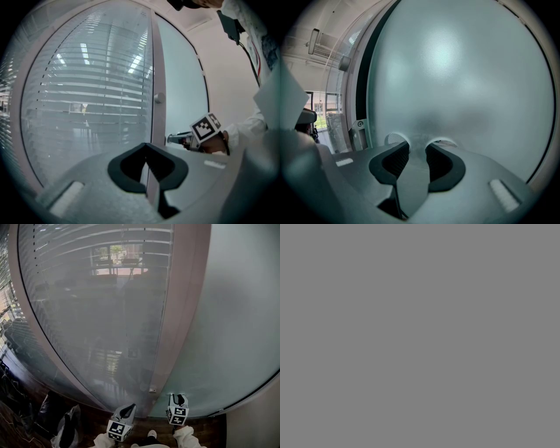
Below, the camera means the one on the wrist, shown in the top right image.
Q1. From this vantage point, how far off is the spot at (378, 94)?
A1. 12.1 cm.

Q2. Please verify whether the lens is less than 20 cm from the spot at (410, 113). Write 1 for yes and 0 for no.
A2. 1

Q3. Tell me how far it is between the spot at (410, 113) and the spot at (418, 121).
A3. 2.0 cm.

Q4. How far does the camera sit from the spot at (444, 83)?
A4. 10.9 cm.

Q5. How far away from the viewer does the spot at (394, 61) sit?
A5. 11.2 cm.

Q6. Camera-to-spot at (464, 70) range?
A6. 10.3 cm.

